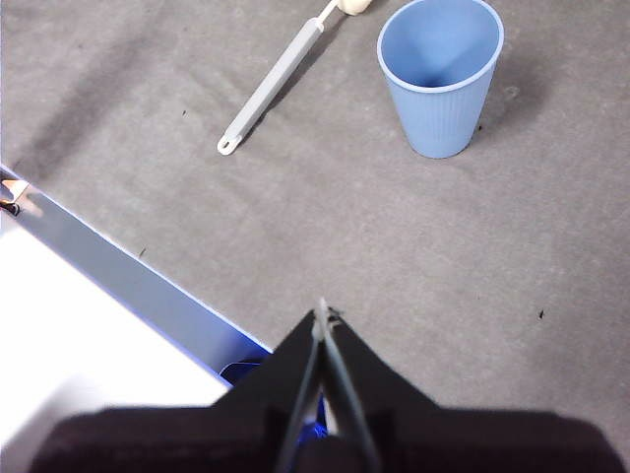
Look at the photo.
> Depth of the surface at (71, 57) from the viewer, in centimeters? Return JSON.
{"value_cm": 54.8}
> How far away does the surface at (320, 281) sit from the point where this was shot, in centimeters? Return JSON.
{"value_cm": 37.1}
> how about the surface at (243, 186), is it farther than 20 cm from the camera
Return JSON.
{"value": true}
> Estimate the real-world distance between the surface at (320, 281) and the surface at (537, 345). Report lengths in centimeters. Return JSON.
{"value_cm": 16.8}
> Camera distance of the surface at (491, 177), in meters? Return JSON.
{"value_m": 0.366}
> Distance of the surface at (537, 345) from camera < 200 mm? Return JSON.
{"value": false}
